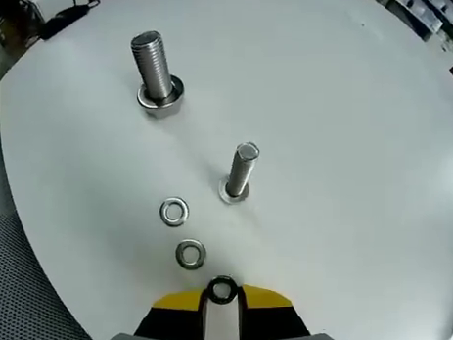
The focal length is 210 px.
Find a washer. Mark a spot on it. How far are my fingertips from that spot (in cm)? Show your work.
Where the fingertips would meet: pixel (230, 281), depth ≈ 12.8 cm
Washer: pixel (174, 201), depth ≈ 13.8 cm
Ahead = object depth - fingertip depth = 13.8 - 12.8 = 1.0 cm
Right of the fingertips ≈ -3.7 cm
Down from the fingertips ≈ -5.3 cm
Distance = sqrt(ahead^2 + right^2 + down^2) = sqrt(1.0^2 + (-3.7)^2 + (-5.3)^2) = 6.5 cm
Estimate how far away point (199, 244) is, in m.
0.132
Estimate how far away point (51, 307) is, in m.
0.115
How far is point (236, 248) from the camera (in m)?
0.132
